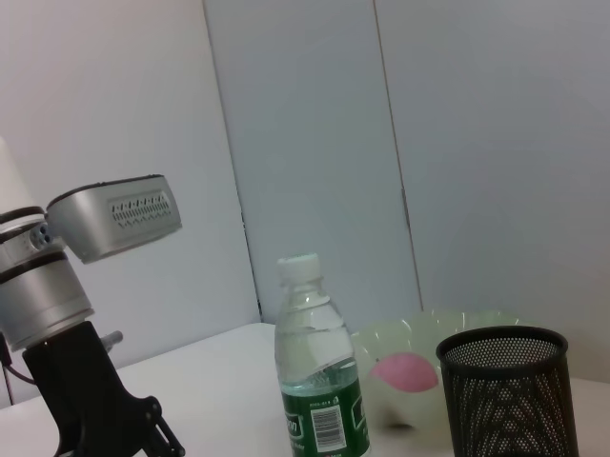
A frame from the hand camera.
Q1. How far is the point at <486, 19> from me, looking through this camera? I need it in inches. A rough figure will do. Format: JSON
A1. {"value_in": 22}

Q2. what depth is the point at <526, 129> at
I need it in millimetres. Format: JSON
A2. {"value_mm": 544}

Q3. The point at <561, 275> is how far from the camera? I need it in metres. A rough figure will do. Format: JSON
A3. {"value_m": 0.55}

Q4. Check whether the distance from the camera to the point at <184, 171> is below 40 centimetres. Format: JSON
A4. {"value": false}

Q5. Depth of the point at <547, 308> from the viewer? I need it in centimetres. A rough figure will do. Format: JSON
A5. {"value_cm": 56}

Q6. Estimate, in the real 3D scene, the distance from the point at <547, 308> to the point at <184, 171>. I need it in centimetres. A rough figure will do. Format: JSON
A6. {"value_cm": 61}

